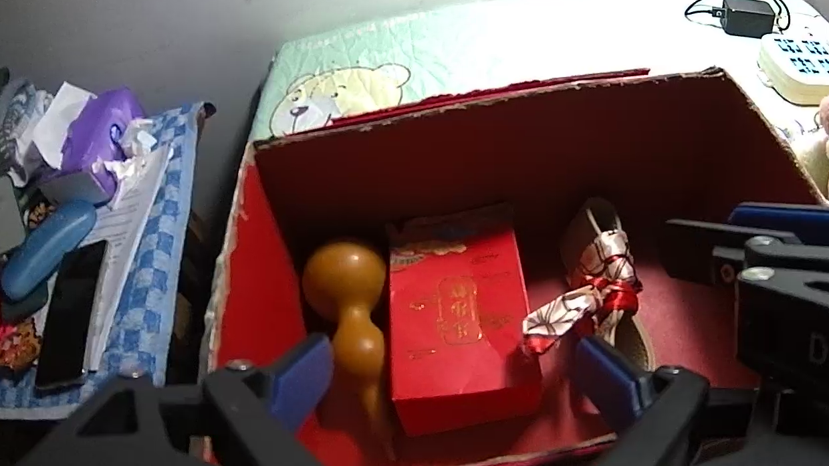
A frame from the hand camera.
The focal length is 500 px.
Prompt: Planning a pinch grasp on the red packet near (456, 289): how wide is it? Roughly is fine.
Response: Approx. 79mm.

